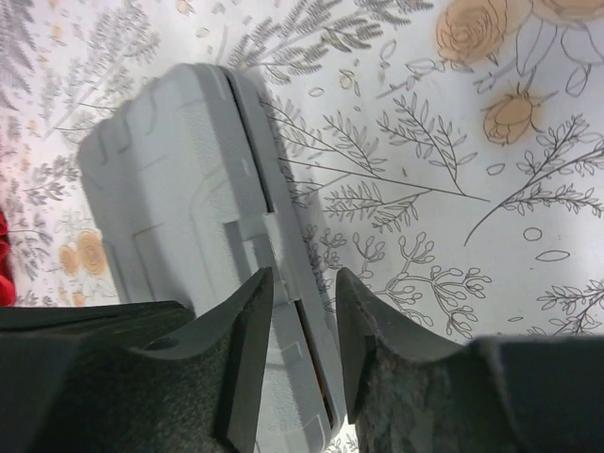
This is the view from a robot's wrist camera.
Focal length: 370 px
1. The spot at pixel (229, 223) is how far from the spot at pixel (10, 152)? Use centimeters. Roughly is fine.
32
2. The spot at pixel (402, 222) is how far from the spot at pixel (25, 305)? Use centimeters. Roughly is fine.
42
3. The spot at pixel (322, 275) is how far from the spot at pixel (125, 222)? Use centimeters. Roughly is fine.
11
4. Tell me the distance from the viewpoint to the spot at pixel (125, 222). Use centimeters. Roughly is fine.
20
